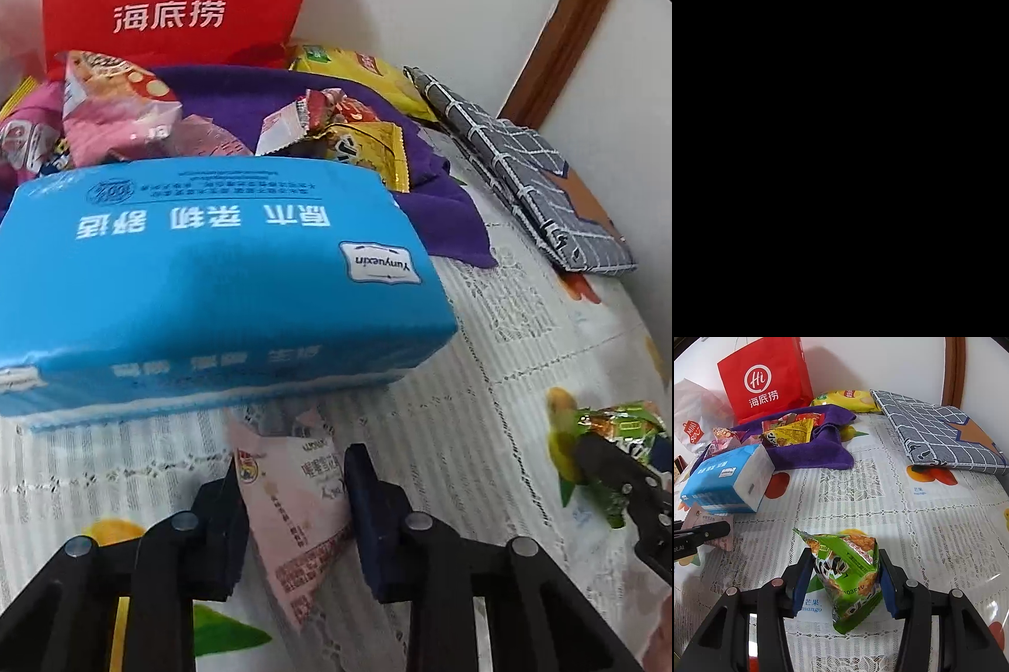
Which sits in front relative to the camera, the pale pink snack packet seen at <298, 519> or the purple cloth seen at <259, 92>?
the pale pink snack packet
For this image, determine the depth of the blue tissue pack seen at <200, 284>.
about 8.6 cm
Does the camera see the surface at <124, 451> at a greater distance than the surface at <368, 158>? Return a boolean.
false
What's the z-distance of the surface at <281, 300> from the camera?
about 9.3 cm
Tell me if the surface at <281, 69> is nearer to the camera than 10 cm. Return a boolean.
false
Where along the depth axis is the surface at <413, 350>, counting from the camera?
about 11.9 cm
